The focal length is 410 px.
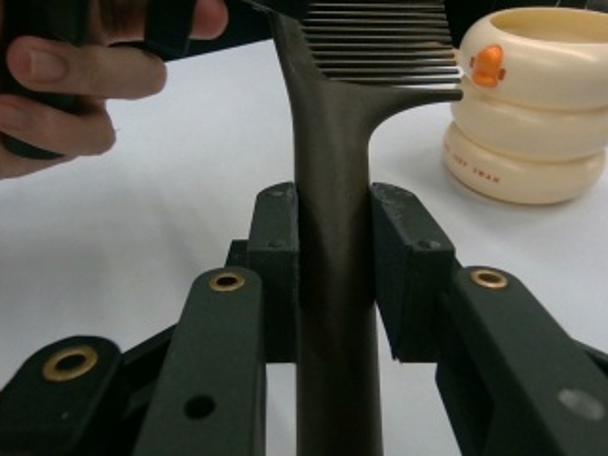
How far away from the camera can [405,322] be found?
0.08 m

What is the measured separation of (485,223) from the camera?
0.26 meters

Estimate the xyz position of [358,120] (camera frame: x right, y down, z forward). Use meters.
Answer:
(0.013, -0.025, 0.096)

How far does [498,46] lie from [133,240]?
0.24 meters

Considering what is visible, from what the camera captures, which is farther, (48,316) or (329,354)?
(48,316)

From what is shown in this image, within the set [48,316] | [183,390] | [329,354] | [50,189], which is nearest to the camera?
[183,390]

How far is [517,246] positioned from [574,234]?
3.8cm

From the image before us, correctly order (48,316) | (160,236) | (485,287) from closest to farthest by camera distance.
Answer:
(485,287), (48,316), (160,236)

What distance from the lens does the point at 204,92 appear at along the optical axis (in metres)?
0.43

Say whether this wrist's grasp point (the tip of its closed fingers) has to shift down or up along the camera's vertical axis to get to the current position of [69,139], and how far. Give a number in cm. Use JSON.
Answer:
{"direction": "up", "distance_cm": 4.2}

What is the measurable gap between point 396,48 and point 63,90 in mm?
120

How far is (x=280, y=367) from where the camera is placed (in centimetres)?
18.7

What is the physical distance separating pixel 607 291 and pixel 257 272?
21.8 centimetres

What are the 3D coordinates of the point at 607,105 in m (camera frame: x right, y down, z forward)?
(0.165, -0.067, 0.223)

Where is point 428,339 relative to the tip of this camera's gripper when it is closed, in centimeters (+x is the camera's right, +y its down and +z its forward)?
(1.6, 1.5, -3.2)

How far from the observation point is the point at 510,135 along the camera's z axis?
0.24 m

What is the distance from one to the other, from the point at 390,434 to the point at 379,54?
0.14 meters

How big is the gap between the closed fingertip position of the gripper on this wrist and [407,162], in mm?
222

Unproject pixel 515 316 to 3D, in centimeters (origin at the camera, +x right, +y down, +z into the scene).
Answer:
(3.2, 1.3, 6.2)

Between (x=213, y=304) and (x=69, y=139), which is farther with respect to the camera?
(x=69, y=139)

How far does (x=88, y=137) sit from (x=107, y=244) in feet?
0.33

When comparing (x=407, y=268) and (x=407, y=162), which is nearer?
(x=407, y=268)

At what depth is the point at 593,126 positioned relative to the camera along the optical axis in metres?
0.23

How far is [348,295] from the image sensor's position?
0.302 ft

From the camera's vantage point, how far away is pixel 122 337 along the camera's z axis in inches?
7.90

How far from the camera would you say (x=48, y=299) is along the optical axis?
0.22 meters

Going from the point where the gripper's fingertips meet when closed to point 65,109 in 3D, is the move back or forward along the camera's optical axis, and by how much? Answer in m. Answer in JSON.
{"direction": "forward", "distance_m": 0.056}
